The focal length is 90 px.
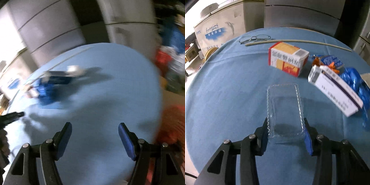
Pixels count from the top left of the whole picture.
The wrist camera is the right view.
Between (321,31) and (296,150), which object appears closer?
(296,150)

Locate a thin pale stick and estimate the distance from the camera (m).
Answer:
(296, 40), 0.296 m

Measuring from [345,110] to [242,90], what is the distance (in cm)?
21.1

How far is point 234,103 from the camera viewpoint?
0.490 ft

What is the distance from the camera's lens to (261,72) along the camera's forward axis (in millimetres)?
193

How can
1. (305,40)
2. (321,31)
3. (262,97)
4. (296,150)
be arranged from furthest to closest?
(321,31) → (305,40) → (262,97) → (296,150)

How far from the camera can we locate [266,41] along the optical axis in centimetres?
28.3

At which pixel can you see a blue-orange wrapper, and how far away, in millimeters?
(329, 61), 197 millimeters

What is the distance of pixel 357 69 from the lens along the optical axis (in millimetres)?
235

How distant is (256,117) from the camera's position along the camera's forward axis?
0.447 feet

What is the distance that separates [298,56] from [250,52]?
0.532 feet

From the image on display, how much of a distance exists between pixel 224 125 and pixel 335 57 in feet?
1.032

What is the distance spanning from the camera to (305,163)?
0.093 m

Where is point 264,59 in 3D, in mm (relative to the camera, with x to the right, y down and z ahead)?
(-37, -91, 224)

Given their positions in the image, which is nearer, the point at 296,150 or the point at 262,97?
the point at 296,150

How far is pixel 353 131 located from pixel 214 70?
385 mm

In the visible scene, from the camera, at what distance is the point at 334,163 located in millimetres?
84

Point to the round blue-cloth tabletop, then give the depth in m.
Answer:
[228, 92], 0.164 m

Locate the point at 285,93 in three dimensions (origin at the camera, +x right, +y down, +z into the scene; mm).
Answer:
(10, 1, 109)

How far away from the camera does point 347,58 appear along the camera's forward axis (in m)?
0.270
